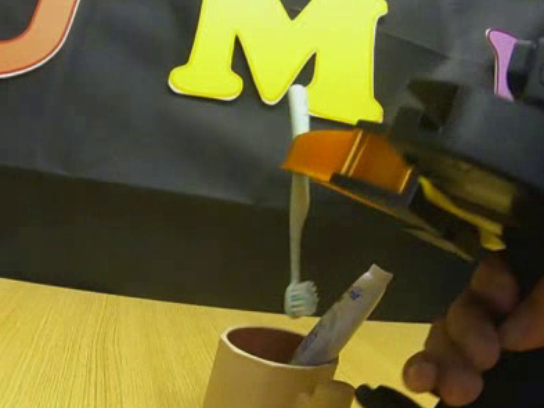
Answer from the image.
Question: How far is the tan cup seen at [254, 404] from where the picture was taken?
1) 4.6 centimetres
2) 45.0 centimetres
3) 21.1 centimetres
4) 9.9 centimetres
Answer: 3

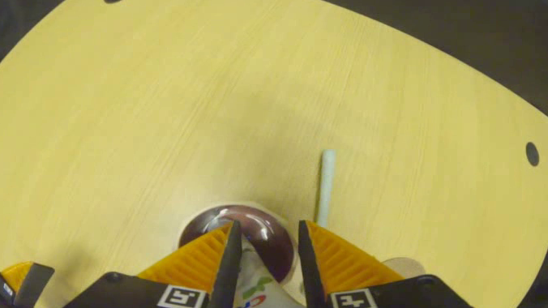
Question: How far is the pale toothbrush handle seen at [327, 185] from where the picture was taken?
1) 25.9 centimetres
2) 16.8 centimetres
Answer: 1

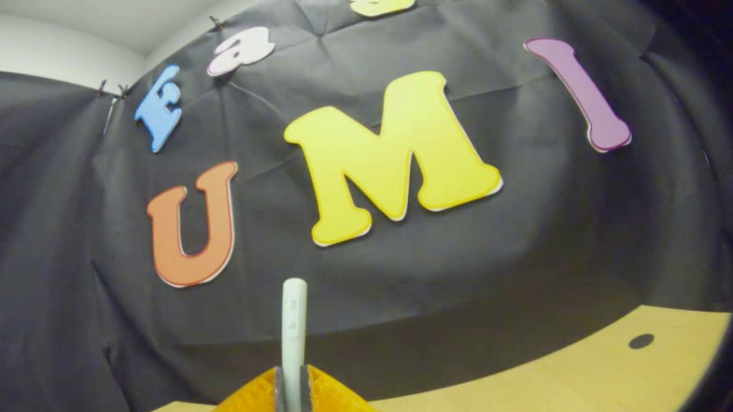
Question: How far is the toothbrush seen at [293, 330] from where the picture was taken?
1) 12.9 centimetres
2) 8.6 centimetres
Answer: 1

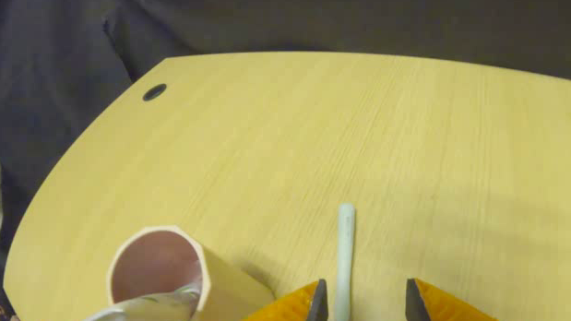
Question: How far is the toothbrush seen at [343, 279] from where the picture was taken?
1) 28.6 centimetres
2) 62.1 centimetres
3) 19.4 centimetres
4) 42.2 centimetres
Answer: 3

